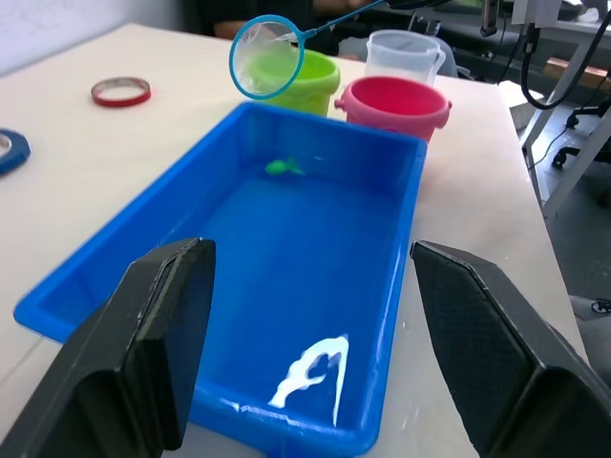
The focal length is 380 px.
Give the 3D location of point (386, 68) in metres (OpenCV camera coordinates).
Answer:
(0.100, -0.194, 0.454)

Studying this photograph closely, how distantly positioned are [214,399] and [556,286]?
0.32 meters

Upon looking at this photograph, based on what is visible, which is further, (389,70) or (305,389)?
(389,70)

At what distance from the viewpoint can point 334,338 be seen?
0.26m

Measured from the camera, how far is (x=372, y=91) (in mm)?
449

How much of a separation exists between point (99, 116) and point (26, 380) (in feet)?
1.30

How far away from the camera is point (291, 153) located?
1.328ft

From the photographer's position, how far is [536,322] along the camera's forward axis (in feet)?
0.20

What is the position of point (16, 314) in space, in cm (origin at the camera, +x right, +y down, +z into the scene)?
(-15.0, 4.6, 19.4)

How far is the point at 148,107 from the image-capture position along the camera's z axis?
54.4 cm

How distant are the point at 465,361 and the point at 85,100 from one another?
2.114ft

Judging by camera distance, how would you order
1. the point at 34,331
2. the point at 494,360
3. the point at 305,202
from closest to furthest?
the point at 494,360
the point at 34,331
the point at 305,202

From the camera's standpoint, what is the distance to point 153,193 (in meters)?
0.27

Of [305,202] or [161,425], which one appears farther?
[305,202]

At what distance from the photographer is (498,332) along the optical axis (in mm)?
63

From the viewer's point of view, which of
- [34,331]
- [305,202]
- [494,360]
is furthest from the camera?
[305,202]

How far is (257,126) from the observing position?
396 millimetres

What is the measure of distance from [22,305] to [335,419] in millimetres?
184

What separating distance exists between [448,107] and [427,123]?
0.102 ft

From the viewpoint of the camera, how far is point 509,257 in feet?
1.17

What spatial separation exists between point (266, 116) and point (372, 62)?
0.558 feet

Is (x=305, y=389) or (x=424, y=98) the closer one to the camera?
(x=305, y=389)

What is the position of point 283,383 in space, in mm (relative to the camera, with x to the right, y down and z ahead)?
(-13, 98, 235)
